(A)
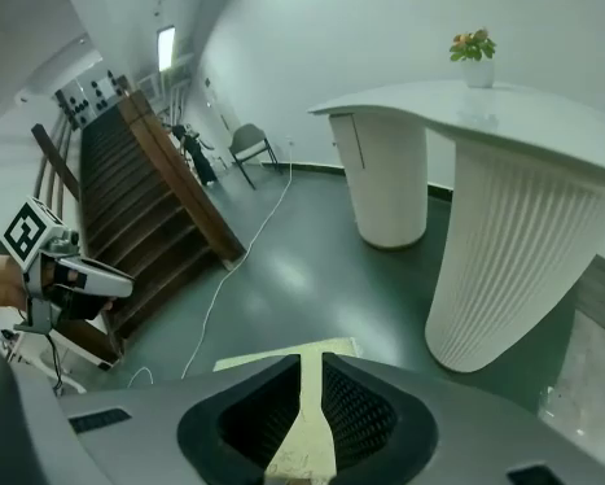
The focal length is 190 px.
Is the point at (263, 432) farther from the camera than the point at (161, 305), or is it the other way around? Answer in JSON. {"result": "point at (161, 305)"}
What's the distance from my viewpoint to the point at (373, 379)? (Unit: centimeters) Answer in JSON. {"result_cm": 6.8}
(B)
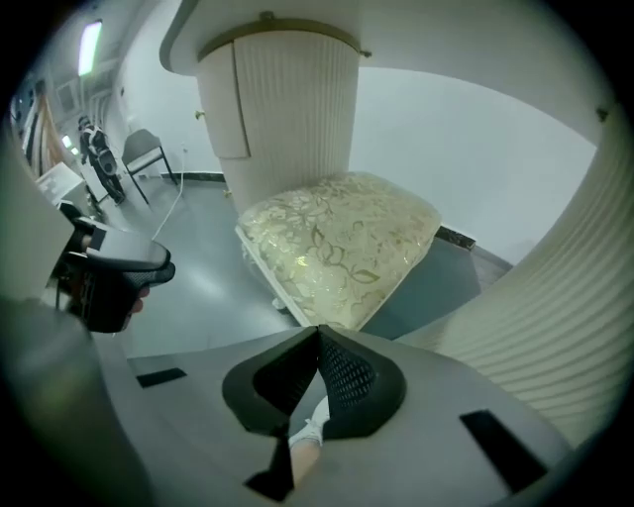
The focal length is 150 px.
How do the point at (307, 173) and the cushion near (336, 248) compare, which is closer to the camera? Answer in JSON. {"result": "cushion near (336, 248)"}
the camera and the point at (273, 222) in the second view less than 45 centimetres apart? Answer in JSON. {"result": true}
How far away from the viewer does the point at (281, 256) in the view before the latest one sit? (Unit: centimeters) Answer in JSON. {"result_cm": 133.1}
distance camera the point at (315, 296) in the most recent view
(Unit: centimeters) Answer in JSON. {"result_cm": 15.3}
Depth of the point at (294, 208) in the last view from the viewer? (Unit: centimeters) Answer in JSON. {"result_cm": 24.2}
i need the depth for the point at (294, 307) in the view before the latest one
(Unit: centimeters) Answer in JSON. {"result_cm": 98.1}
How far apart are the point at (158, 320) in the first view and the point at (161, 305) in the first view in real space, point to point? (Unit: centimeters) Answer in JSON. {"result_cm": 16.5}
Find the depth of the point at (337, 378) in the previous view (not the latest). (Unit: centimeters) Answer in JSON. {"result_cm": 8.1}
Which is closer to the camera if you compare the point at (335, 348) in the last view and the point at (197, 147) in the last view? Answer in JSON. {"result": "point at (335, 348) in the last view"}
